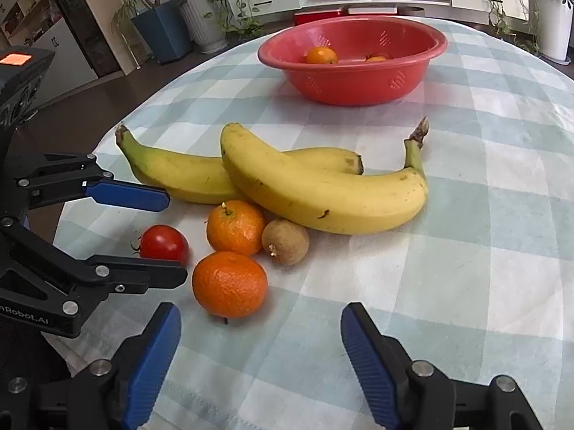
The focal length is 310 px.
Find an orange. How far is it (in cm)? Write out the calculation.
Position in the image: (231, 284)
Endpoints: (193, 275), (265, 295)
Apparent size = sqrt((265 - 193)^2 + (295 - 275)^2) = 75 px
Real size: about 3.8 cm
Distance = focal length * real size / apparent size = 310 * 3.8 / 75 = 15.7 cm
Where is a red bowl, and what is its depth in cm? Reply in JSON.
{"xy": [351, 83], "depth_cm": 22.6}
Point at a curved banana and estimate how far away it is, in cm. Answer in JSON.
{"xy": [317, 198], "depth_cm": 15.3}
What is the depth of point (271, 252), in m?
0.17
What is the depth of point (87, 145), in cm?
180.5
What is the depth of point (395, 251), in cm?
16.5
